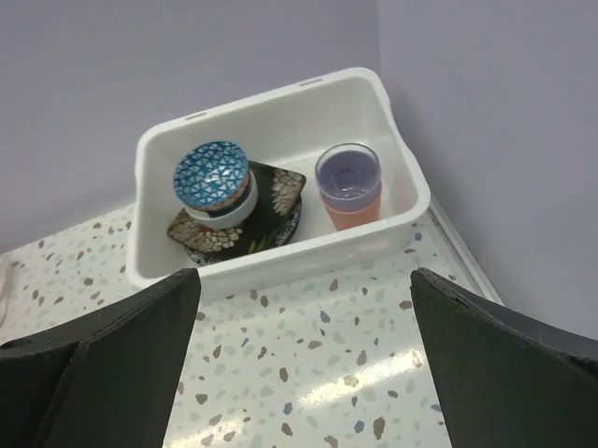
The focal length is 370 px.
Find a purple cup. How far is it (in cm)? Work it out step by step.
Location: (348, 170)
Endpoints: (348, 144), (348, 212)
Size in the image = 212 - 144 = 68 px
Physical size: about 9.6 cm
Distance from the camera = focal length * physical size / size in the image = 370 * 9.6 / 68 = 52.2 cm
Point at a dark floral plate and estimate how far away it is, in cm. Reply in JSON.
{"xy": [196, 256], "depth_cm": 60.9}
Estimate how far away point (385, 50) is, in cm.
66.5
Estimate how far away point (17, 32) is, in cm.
50.1
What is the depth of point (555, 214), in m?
0.384
